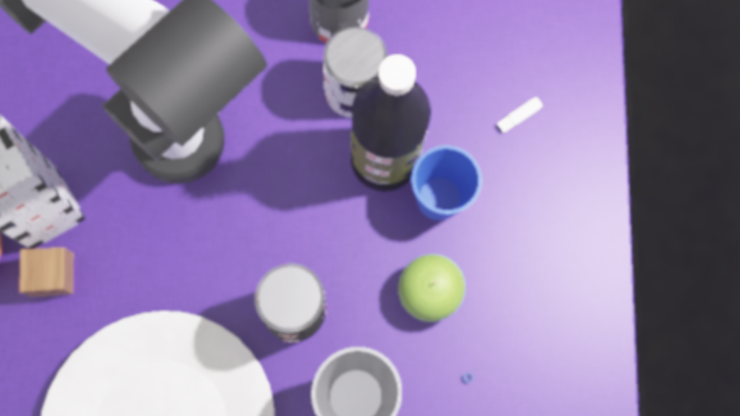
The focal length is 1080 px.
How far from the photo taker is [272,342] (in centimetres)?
117.0

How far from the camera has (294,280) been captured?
1061 millimetres

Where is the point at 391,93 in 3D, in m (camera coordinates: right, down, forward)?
(0.019, -0.099, 0.929)

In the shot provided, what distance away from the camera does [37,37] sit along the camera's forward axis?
4.040ft

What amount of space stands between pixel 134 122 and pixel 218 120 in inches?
6.29

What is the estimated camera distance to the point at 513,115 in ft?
3.981

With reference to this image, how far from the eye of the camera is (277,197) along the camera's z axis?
1201 mm

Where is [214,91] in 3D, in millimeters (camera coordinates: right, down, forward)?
(-104, -79, 735)

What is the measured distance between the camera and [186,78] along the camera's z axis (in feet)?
2.370

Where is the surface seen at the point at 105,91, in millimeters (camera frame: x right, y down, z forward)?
(-292, -130, 1221)

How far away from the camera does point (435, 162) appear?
1.157 m

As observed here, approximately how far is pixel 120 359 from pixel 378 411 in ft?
0.888

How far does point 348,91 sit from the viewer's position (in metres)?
1.125

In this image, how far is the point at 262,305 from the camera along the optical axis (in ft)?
3.462
